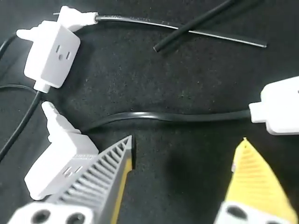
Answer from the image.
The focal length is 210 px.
The segment joining the spot at pixel [255, 55] and the white outlet socket seen at [59, 163] has a length of fifteen centimetres.
The depth at the spot at pixel [16, 37] is twenty-three centimetres.
The distance between the lens and the white outlet socket seen at [59, 163] is fifteen centimetres.
Seen from the camera, the spot at pixel [176, 93] lies at a depth of sixteen centimetres.
The segment joining the spot at pixel [16, 37] and the spot at pixel [222, 31] has a length of twenty-two centimetres.
